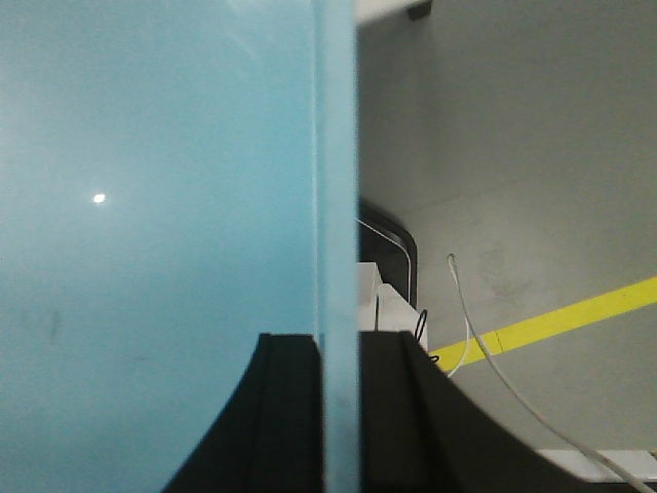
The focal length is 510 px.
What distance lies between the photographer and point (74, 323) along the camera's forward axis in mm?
192

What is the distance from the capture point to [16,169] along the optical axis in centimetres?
19.3

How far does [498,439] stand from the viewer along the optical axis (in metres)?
0.07

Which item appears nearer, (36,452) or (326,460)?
(326,460)

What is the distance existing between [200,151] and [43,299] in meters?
0.08

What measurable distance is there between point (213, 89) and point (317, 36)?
0.232 ft

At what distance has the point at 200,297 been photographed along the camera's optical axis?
19.2cm

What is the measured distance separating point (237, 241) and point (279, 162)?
0.04 metres

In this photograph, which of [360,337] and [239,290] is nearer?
[360,337]

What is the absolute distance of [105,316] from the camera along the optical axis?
19.1 cm

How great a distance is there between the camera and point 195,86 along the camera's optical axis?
19.4cm

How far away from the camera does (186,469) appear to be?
72 millimetres

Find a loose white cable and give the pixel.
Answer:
[466, 313]

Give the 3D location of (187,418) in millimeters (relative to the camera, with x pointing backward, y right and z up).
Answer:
(-195, -54, -72)

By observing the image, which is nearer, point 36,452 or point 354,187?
point 354,187

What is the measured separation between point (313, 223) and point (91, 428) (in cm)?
11.5

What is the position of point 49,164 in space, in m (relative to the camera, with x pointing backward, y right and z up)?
(-0.192, -0.105, 0.024)

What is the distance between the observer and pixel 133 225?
189mm
